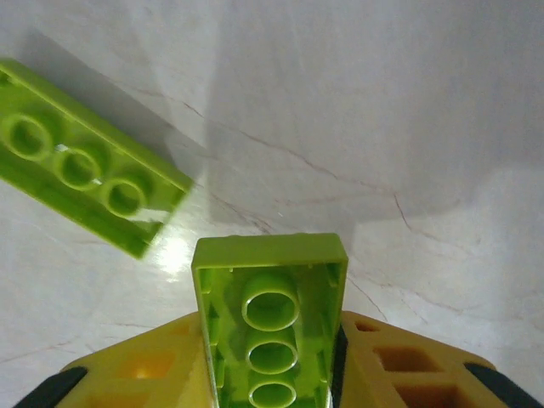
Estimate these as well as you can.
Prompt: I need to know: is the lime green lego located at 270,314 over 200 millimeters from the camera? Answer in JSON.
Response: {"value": false}

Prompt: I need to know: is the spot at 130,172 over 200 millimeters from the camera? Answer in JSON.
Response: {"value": false}

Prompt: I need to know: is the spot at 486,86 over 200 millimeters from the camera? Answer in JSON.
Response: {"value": false}

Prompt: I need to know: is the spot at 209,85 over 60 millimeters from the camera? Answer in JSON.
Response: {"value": true}

